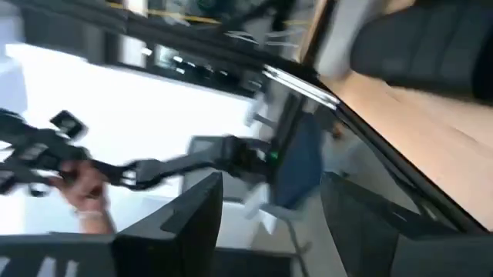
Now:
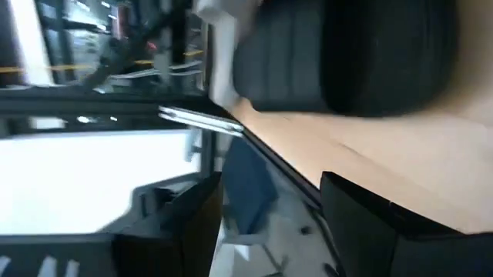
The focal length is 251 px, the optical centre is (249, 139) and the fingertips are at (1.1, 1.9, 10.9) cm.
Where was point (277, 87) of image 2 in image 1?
[423, 64]
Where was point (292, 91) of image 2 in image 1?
[439, 69]
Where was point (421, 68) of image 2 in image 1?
out of view
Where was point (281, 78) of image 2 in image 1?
[431, 57]
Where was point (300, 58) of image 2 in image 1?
[457, 45]
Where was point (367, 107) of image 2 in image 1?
out of view
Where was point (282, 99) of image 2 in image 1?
[425, 75]
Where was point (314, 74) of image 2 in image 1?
[471, 58]
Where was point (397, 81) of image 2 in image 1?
out of view
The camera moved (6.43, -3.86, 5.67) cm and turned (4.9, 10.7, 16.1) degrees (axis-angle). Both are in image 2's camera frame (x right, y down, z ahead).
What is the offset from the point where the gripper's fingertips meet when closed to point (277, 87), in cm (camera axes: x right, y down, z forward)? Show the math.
Same point in image 1: (423, 64)
Lens distortion: small
With the camera's turn undone = (423, 64) rotated by (-4.9, -10.7, -16.1) degrees = (337, 59)
Shift in x = 337 - 277 = 60 px
Pixels from centre = 337 - 249 = 88 px
Depth = (focal length × move right - pixels from centre × move ahead) / shift = (251 × 6.43 - 88 × 5.67) / 60 = (1613.93 - 498.96) / 60 = 1114.97 / 60 = 18.6 cm
Right of the camera = (x - centre x) × depth / focal length = (277 - 249) × 18.6 / 251 = 2.1 cm
Down from the camera = (y - centre y) × depth / focal length = (87 - 139) × 18.6 / 251 = -3.9 cm
From the fingertips = (right, down, depth) - fingertips = (2.1, -3.9, 18.6) - (1.1, 1.9, 10.9) = (1.0, -5.8, 7.7) cm
Between the fingers? no
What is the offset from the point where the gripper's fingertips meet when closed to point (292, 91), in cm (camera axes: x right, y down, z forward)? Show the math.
Same point in image 1: (439, 69)
Lens distortion: small
With the camera's turn undone = (439, 69) rotated by (-4.9, -10.7, -16.1) degrees = (351, 60)
Shift in x = 351 - 292 = 59 px
Pixels from centre = 351 - 249 = 102 px
Depth = (focal length × move right - pixels from centre × move ahead) / shift = (251 × 6.43 - 102 × 5.67) / 59 = (1613.93 - 578.34) / 59 = 1035.59 / 59 = 17.6 cm
Right of the camera = (x - centre x) × depth / focal length = (292 - 249) × 17.6 / 251 = 3.0 cm
Down from the camera = (y - centre y) × depth / focal length = (91 - 139) × 17.6 / 251 = -3.4 cm
From the fingertips = (right, down, depth) - fingertips = (3.0, -3.4, 17.6) - (1.1, 1.9, 10.9) = (1.9, -5.3, 6.7) cm
Between the fingers? no
